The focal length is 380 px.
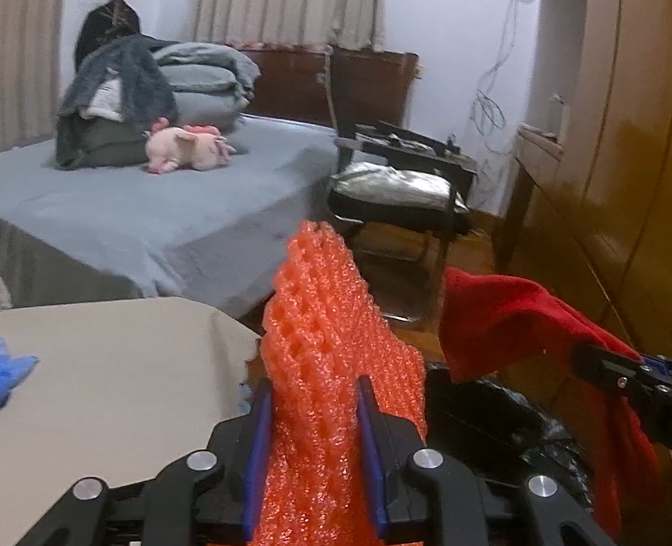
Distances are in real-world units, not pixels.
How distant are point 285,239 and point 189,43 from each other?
95.7cm

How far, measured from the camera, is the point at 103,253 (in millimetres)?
685

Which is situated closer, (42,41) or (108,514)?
(108,514)

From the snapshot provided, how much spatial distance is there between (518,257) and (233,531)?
5.247ft

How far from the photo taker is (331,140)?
192.8cm

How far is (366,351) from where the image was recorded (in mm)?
136

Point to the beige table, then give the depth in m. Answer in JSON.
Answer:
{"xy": [64, 426], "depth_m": 0.281}

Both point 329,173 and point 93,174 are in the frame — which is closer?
point 93,174

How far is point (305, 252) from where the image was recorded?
0.462ft

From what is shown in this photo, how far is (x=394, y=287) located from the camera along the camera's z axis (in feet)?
5.20

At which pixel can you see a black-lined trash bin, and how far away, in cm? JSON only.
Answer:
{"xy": [507, 426], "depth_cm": 38.6}

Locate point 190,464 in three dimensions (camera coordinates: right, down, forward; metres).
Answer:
(-0.032, 0.043, 0.073)

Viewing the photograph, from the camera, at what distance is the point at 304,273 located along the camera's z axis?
0.13 metres

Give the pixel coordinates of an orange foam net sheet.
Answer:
(338,364)

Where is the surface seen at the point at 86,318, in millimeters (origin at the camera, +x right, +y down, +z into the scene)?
(-323, 56, 419)

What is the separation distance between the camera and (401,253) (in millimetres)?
1904

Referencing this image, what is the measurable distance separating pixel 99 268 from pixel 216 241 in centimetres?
29.5

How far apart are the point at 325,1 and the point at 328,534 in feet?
8.88

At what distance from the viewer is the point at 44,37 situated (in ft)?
5.31

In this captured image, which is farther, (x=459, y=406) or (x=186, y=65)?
(x=186, y=65)
